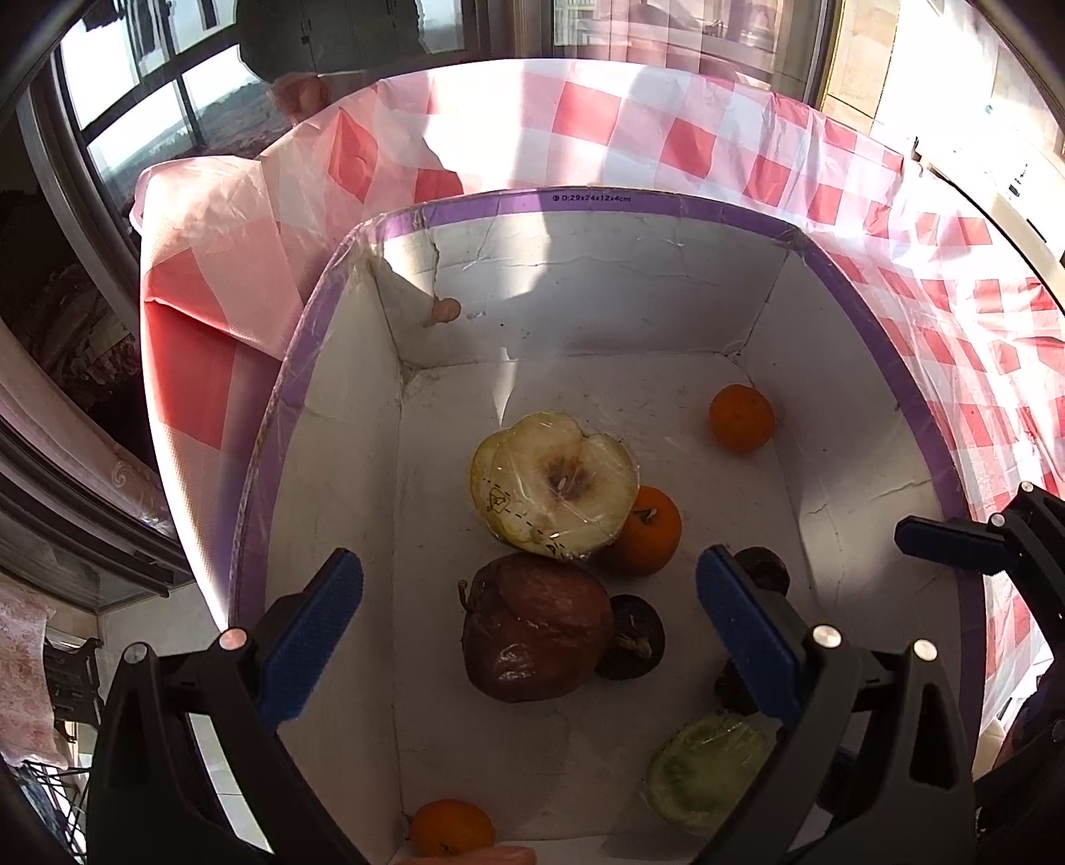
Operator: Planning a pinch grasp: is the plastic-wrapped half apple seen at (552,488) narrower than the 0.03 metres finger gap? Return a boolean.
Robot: False
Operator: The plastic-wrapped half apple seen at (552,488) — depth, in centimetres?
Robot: Around 16.5 centimetres.
